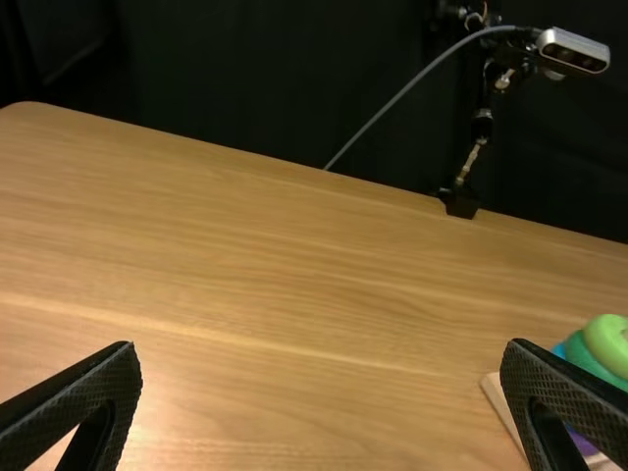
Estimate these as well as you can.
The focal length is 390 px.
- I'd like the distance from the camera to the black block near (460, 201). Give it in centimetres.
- 60.1 cm
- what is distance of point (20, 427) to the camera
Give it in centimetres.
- 5.7 cm
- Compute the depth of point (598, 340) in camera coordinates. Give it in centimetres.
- 27.2 cm
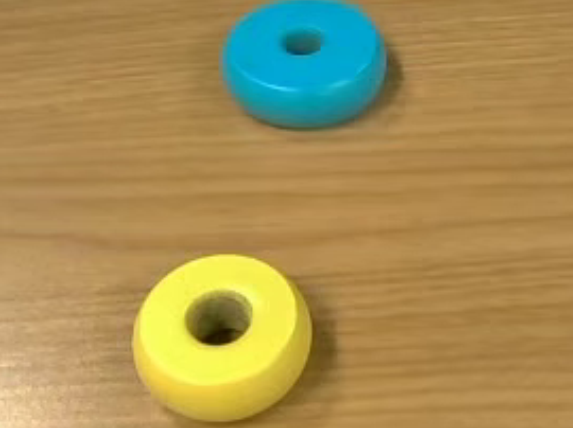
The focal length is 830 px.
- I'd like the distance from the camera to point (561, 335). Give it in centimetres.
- 23.9 cm
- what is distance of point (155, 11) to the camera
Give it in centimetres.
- 36.5 cm
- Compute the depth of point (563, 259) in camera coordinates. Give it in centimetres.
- 25.8 cm
